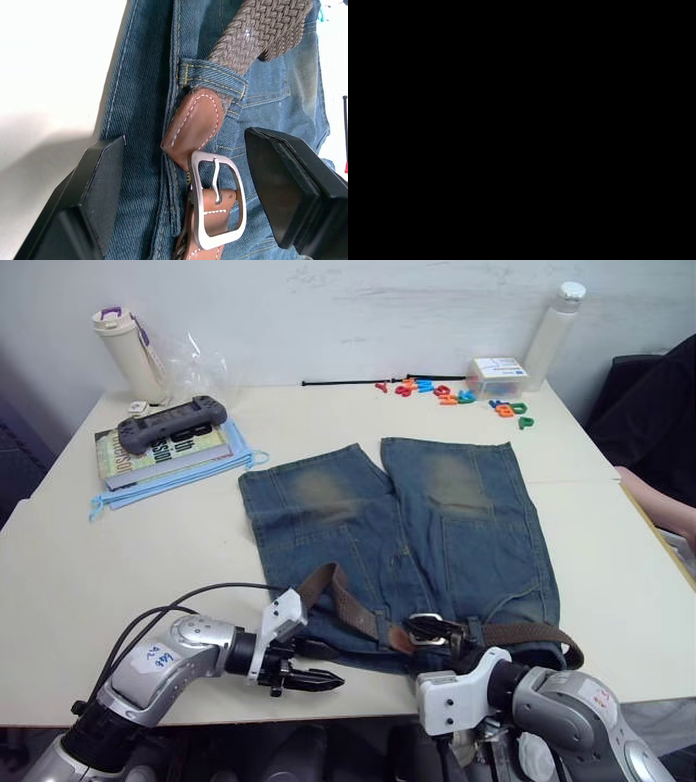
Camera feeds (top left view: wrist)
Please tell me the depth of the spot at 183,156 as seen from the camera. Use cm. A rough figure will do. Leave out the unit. 10
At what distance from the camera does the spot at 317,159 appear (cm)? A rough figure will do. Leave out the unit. 6
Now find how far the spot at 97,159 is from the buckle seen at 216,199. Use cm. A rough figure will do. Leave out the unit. 6
